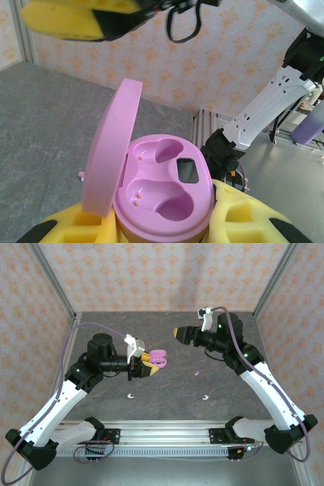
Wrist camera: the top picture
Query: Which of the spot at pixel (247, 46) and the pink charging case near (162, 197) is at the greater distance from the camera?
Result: the spot at pixel (247, 46)
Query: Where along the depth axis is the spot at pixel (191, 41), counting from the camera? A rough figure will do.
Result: 67 cm
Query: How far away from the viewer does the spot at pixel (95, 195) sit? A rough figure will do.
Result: 6 cm
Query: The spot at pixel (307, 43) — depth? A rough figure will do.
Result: 37 cm
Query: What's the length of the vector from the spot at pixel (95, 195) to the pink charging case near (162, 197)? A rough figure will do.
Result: 3 cm
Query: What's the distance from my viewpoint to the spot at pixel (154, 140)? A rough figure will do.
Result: 10 cm
